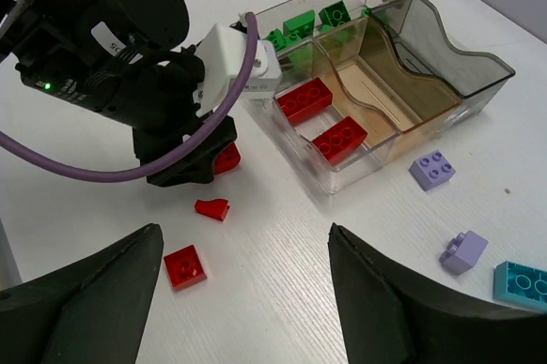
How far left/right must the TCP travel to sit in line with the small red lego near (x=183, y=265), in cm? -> 6.9 cm left or so.
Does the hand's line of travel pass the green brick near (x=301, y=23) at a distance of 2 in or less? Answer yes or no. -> No.
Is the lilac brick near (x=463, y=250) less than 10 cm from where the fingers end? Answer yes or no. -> No.
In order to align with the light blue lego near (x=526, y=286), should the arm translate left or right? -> Confirmed: right.
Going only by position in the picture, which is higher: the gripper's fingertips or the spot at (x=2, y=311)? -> The gripper's fingertips are higher in the picture.
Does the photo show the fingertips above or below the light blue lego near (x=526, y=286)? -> The fingertips appear above the light blue lego near (x=526, y=286) in the photo.
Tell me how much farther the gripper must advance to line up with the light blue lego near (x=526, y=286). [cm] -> The light blue lego near (x=526, y=286) is 6.4 cm ahead.
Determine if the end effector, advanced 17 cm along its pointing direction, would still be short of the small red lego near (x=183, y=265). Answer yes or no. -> No.
